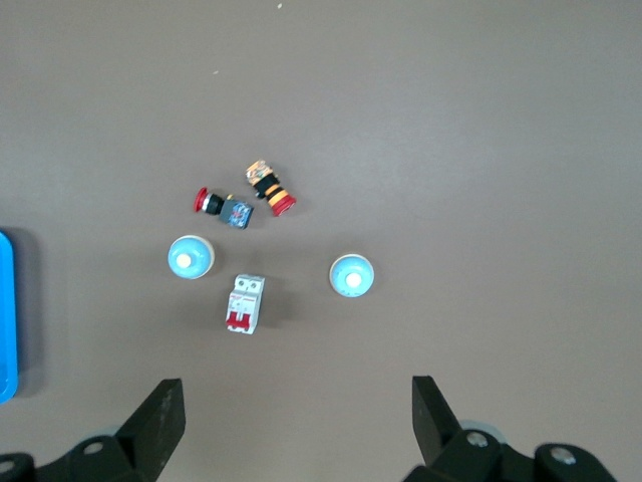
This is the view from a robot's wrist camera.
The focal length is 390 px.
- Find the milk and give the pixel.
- Not in this picture
